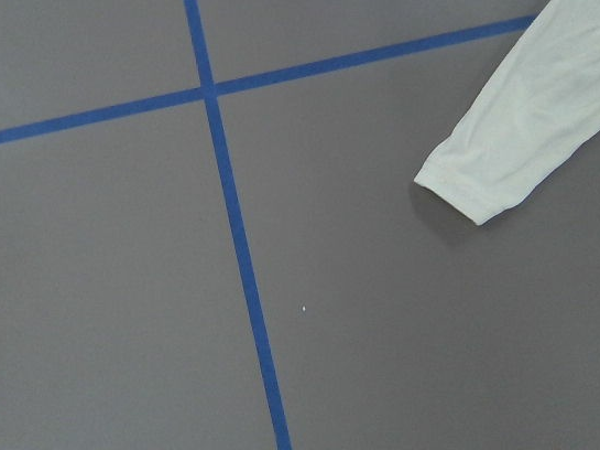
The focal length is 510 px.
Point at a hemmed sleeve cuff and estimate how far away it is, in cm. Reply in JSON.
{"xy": [433, 177], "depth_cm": 38.0}
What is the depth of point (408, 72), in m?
0.40
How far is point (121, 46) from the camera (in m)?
0.39
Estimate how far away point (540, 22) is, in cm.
39.5
